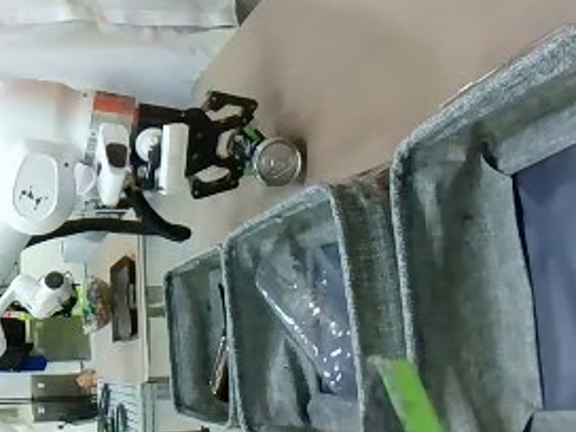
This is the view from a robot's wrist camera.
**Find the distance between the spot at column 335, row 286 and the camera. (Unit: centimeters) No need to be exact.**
about 78 cm

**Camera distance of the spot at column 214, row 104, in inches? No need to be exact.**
about 35 in

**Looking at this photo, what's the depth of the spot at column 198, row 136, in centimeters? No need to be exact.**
about 85 cm

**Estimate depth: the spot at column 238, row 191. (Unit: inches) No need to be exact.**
about 43 in

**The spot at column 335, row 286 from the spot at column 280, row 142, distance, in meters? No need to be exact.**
about 0.19 m

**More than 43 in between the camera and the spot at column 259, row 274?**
nope

